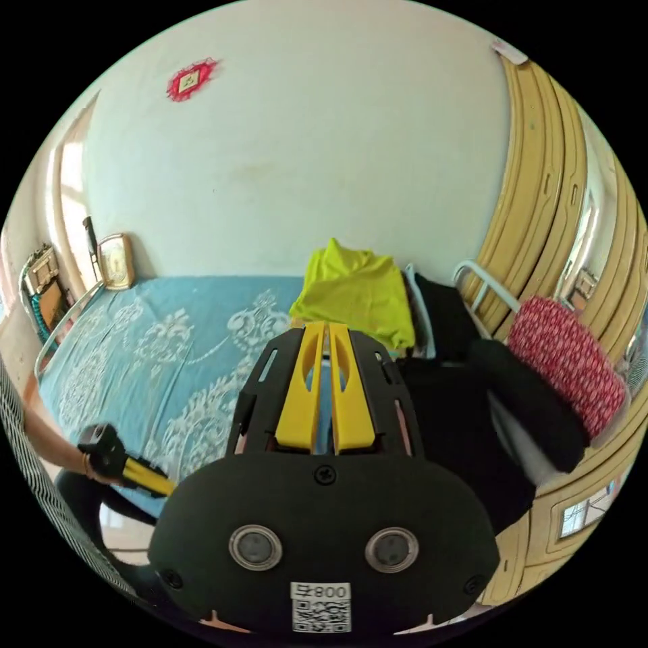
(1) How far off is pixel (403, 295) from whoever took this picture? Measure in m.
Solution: I'd estimate 0.572 metres.
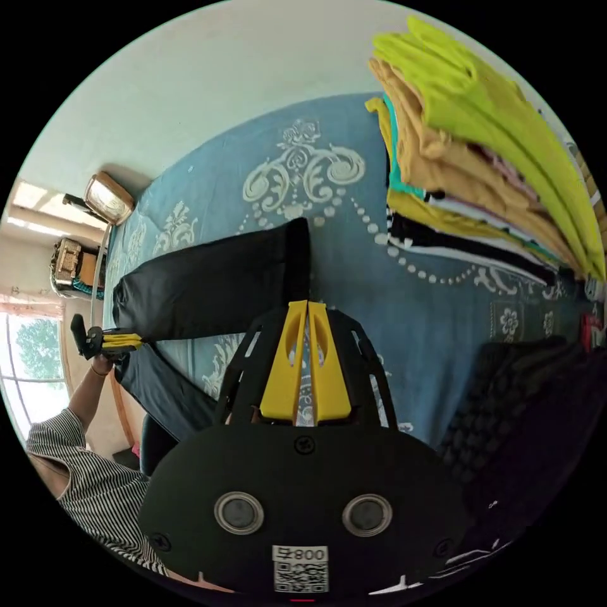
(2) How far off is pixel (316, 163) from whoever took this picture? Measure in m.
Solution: I'd estimate 0.303 metres.
